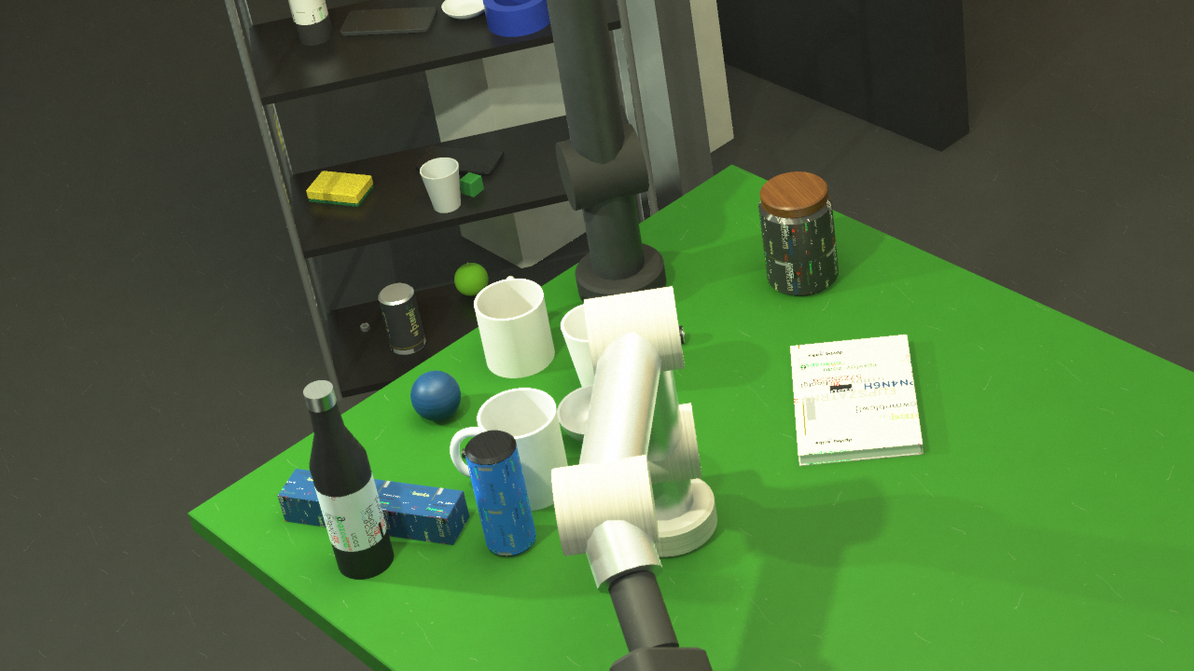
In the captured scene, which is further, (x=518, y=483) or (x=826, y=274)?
(x=826, y=274)

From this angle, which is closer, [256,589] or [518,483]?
[518,483]

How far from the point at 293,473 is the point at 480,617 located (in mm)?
301

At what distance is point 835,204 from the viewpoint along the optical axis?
429.8 centimetres

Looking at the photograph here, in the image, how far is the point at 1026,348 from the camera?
246.5cm

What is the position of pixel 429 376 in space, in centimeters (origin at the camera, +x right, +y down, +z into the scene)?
(-18.7, 4.5, 248.9)

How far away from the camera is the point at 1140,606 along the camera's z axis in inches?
83.78

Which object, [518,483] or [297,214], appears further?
[297,214]

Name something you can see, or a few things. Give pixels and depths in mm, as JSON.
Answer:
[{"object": "jar", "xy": [798, 234], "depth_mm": 2543}]

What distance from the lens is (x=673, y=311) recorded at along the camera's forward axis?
2013 millimetres

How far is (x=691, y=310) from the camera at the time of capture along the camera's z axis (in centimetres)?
261.1

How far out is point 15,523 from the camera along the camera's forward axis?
12.736 feet

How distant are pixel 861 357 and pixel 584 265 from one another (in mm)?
376

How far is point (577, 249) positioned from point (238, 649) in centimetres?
114.3

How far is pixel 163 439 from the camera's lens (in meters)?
4.012

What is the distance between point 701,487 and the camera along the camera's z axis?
2.304 m

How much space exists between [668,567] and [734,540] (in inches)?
2.95

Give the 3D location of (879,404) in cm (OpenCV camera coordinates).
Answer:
(30.4, 7.5, 240.1)
